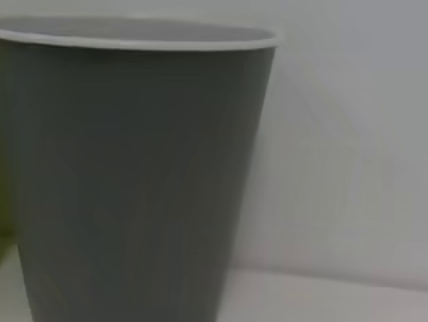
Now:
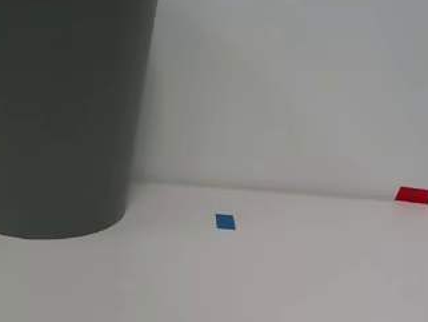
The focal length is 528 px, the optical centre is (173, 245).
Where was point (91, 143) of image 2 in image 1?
[176, 264]
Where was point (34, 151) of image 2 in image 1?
[106, 275]
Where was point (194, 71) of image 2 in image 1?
[306, 146]
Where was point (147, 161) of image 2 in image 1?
[245, 244]
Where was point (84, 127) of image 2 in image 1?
[168, 248]
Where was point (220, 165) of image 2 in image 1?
[333, 252]
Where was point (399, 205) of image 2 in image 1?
out of view
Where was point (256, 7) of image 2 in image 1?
[391, 71]
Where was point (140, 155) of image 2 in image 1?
[237, 238]
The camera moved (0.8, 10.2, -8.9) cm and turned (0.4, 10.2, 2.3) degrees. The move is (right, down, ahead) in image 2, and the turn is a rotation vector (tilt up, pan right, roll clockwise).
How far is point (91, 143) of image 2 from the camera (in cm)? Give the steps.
Same point in image 1: (176, 264)
Lens distortion: small
Without the rotation = (176, 264) rotated by (-0.4, -10.2, -2.3) degrees = (82, 270)
Parallax in y = 270 − 143 = 127 px
Pixels from centre = 270 − 245 = 25 px
Depth = (focal length × move down − pixels from centre × move ahead) ÷ parallax = (528 × 10.2 − 25 × (-8.9)) ÷ 127 = (5385.6 − (-222.5)) ÷ 127 = 5608.1 ÷ 127 = 44.2 cm
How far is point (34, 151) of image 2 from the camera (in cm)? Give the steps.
Same point in image 1: (106, 275)
Lens distortion: small
Without the rotation = (106, 275) rotated by (-0.4, -10.2, -2.3) degrees = (9, 285)
Parallax in y = 285 − 151 = 134 px
Pixels from centre = 285 − 245 = 40 px
Depth = (focal length × move down − pixels from centre × move ahead) ÷ parallax = (528 × 10.2 − 40 × (-8.9)) ÷ 134 = (5385.6 − (-356)) ÷ 134 = 5741.6 ÷ 134 = 42.8 cm
